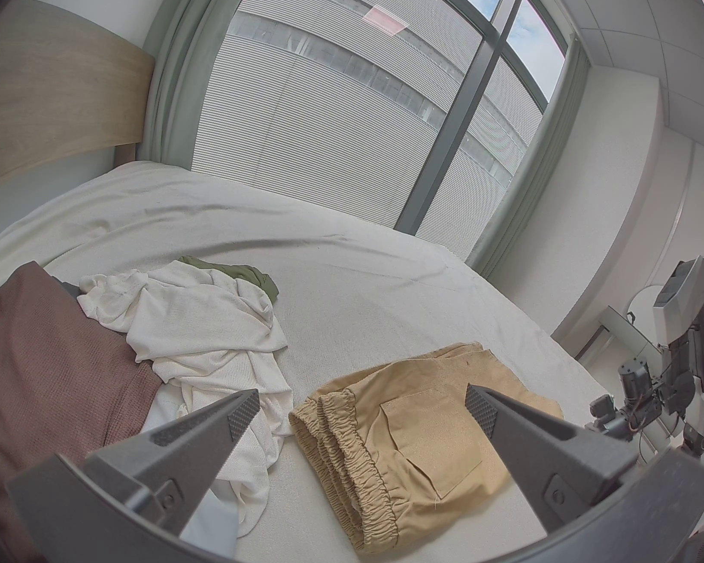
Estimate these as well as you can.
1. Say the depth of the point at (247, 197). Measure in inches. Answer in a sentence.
The range from the camera to the point at (247, 197) is 30.1 inches.
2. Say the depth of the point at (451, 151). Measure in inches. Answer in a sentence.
The range from the camera to the point at (451, 151) is 47.4 inches.
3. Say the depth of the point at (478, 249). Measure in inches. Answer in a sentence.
The range from the camera to the point at (478, 249) is 65.6 inches.
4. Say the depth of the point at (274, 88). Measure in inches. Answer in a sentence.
The range from the camera to the point at (274, 88) is 32.6 inches.
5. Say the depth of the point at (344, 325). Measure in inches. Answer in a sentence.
The range from the camera to the point at (344, 325) is 15.2 inches.
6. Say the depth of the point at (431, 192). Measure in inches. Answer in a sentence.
The range from the camera to the point at (431, 192) is 52.5 inches.
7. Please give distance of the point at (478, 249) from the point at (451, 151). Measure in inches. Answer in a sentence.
The vector from the point at (478, 249) to the point at (451, 151) has a length of 33.0 inches.
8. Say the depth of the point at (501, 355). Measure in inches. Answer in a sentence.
Seen from the camera, the point at (501, 355) lies at a depth of 19.6 inches.
